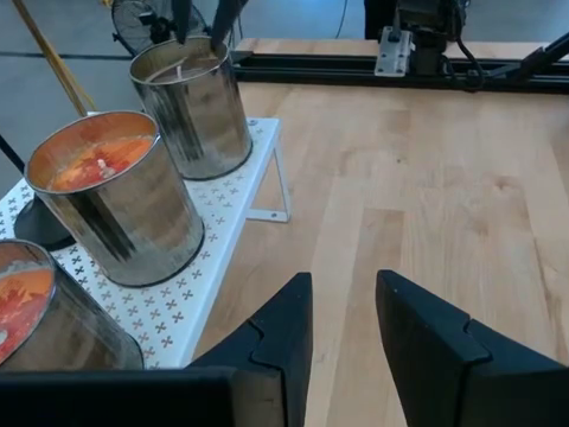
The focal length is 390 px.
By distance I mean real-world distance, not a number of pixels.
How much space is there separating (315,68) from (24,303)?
0.63 metres

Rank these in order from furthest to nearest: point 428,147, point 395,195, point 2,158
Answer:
point 2,158 > point 428,147 > point 395,195

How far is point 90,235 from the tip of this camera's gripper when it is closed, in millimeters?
172

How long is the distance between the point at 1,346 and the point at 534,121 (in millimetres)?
645

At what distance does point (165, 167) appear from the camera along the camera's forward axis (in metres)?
0.23

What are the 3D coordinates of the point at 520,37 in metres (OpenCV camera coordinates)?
(1.408, -1.048, 2.197)

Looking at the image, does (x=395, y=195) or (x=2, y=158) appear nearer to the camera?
(x=395, y=195)

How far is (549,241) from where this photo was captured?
40.1 cm

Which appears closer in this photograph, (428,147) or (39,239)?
(39,239)

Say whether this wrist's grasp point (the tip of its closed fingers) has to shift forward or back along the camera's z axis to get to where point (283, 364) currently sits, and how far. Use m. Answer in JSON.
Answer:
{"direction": "back", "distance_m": 0.049}

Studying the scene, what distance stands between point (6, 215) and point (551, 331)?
48.8 cm

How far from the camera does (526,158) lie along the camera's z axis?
494mm

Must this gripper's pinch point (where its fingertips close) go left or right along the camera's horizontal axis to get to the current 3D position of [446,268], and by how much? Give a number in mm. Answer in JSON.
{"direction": "right", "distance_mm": 155}

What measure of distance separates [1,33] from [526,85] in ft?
13.64

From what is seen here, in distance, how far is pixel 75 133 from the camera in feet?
0.80

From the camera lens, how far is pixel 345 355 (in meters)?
0.35

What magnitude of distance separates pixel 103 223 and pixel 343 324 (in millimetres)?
241

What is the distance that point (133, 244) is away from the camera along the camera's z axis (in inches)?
9.10

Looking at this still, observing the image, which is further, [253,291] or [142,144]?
[253,291]

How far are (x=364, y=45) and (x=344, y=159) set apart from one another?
0.34m

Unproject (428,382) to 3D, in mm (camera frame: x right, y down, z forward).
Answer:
(27, 32, 70)

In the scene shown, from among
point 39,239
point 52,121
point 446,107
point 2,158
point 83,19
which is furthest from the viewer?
point 83,19

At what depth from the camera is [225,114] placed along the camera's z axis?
0.30 m

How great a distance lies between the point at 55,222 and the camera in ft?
0.97

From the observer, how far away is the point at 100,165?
0.23 meters

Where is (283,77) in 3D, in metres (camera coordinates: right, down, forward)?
(0.000, -0.245, 0.695)

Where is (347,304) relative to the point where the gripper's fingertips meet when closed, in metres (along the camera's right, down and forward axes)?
(0.048, 0.071, 0.275)
